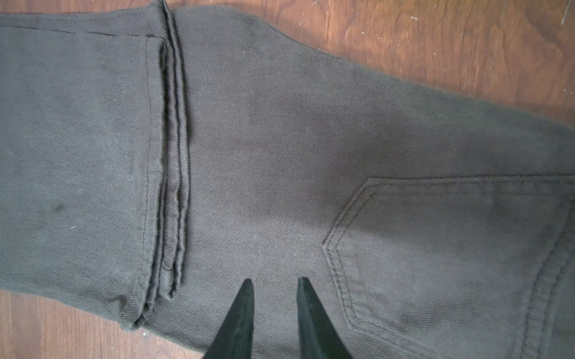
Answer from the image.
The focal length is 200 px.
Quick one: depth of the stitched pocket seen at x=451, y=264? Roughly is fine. 0.14m
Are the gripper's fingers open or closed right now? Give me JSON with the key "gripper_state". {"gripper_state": "open"}
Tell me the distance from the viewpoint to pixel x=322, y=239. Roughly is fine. 0.16m
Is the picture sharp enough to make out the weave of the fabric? Yes, the weave is visible
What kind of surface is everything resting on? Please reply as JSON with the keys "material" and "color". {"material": "wood or wood-look", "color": "reddish brown"}
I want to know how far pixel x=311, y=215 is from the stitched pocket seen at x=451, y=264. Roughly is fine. 0.10m
